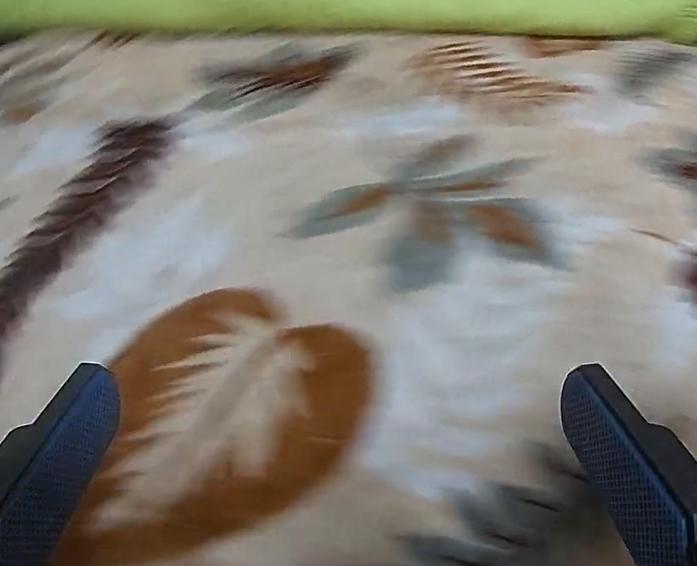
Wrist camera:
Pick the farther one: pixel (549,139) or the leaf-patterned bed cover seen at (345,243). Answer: Pixel (549,139).
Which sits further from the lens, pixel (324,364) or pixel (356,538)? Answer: Pixel (324,364).
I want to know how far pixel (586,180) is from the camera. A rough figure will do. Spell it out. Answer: Three hundred forty-nine millimetres.
